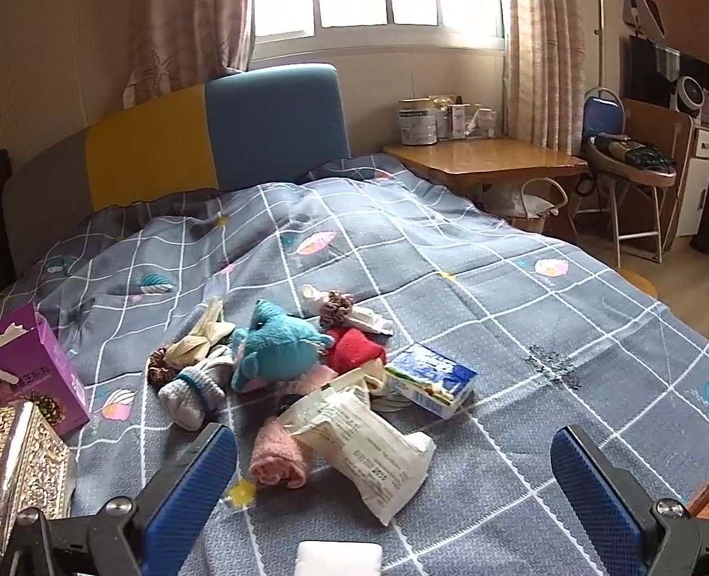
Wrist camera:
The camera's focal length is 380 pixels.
Report the depth value at the point at (462, 296). Tell me briefly.
Estimated at 47.5 centimetres.

Report the depth value at the point at (549, 347). Tell me briefly.
Estimated at 37.7 centimetres.

Report the depth value at the point at (365, 509). Tell me briefly.
Estimated at 25.3 centimetres.

Report the depth value at the point at (164, 378). Tell me briefly.
Estimated at 39.0 centimetres.

Report the depth value at the point at (624, 191). Tell me briefly.
Estimated at 151.1 centimetres.

Report the depth value at the point at (416, 159). Tell me briefly.
Estimated at 108.4 centimetres.

Compute the depth of the point at (422, 83) in camera coordinates. Tell me briefly.
Estimated at 130.2 centimetres.

Tell me how far it is between the point at (416, 159) and the point at (624, 191). Tell me briefly.
It's about 125.1 centimetres.

